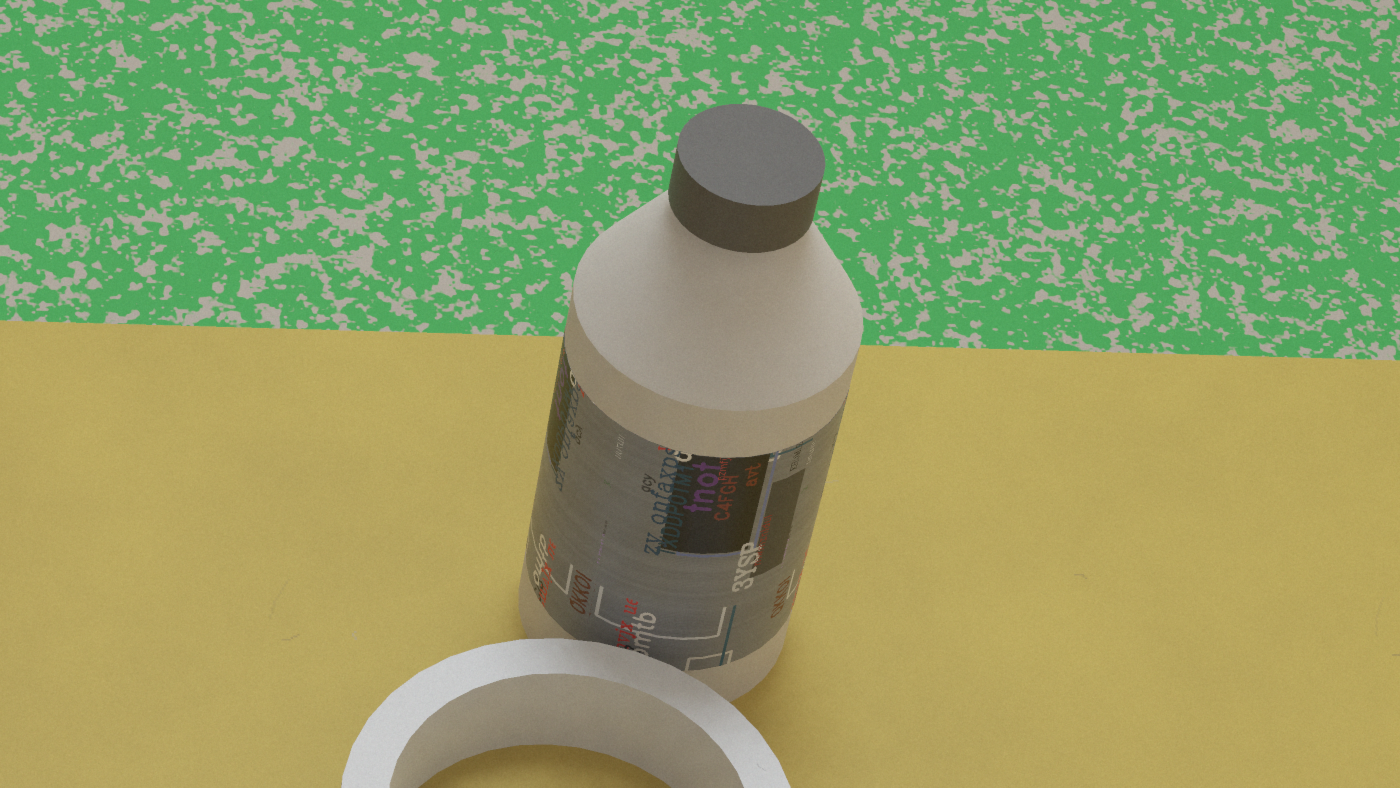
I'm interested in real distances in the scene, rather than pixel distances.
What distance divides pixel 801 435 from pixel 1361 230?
1522 mm

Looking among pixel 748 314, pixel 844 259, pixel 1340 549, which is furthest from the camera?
pixel 844 259

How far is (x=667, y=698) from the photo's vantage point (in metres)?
0.826

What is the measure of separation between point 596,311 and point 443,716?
0.309 feet

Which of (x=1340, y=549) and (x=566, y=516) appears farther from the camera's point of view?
(x=1340, y=549)

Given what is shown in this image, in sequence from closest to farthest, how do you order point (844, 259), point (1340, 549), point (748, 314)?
point (748, 314), point (1340, 549), point (844, 259)

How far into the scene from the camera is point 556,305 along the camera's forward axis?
2.128 meters

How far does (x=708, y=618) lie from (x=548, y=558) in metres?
0.038

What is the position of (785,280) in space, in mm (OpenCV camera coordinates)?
(17, -23, 783)

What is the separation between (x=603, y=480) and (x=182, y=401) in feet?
0.437

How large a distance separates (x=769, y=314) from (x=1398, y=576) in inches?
8.31

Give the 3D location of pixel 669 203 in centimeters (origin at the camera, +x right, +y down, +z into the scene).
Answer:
(-0.6, -3.9, 78.7)

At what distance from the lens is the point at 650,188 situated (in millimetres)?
2205

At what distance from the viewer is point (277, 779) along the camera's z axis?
0.825m

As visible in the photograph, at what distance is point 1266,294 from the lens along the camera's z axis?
222.2cm

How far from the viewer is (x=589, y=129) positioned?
2.232m

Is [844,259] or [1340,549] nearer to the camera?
[1340,549]

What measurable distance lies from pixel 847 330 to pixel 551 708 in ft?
0.353

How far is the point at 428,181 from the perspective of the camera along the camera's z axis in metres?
2.181

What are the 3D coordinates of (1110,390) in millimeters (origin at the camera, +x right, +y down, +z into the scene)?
(100, -1, 947)

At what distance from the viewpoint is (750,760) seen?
2.682ft

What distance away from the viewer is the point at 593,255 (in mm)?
805

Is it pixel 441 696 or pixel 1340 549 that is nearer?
pixel 441 696
